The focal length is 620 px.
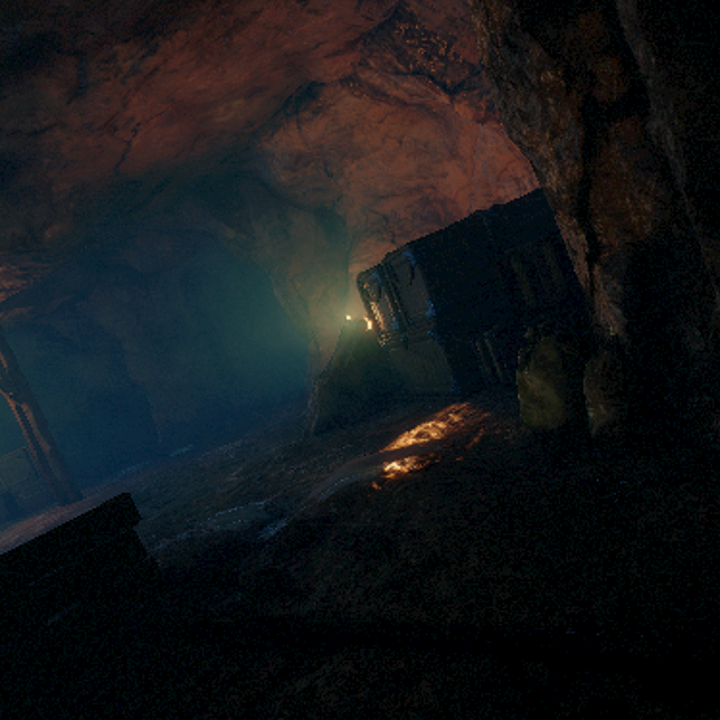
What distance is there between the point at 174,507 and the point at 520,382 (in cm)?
513

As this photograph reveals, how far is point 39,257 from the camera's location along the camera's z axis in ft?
37.4

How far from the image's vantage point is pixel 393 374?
875 cm

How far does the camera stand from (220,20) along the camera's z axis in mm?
7398

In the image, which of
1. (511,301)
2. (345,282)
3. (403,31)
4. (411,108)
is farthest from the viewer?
(345,282)

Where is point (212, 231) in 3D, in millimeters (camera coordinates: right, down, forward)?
(-3325, -2800, 14045)

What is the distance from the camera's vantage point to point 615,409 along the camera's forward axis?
3.34m

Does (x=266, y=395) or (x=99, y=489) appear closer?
(x=99, y=489)

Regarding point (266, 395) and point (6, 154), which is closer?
point (6, 154)

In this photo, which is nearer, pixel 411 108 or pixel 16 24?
pixel 16 24

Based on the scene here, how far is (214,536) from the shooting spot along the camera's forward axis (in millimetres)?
4793

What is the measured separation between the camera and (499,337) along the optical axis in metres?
6.01

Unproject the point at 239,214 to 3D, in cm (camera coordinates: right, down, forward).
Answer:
(-261, -306, 1355)

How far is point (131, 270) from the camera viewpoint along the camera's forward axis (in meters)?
16.2

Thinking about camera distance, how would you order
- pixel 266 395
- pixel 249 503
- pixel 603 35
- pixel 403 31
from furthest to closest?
pixel 266 395, pixel 403 31, pixel 249 503, pixel 603 35

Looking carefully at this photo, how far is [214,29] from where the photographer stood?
7.51m

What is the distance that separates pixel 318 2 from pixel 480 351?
479 centimetres

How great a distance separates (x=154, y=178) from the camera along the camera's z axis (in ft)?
38.3

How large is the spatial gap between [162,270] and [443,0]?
10434 millimetres

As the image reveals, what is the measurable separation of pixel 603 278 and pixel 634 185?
20.1 inches

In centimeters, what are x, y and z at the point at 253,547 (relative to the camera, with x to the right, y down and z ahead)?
(-78, 137, 431)

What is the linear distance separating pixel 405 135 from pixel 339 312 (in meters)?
3.93

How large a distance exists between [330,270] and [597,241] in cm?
1093
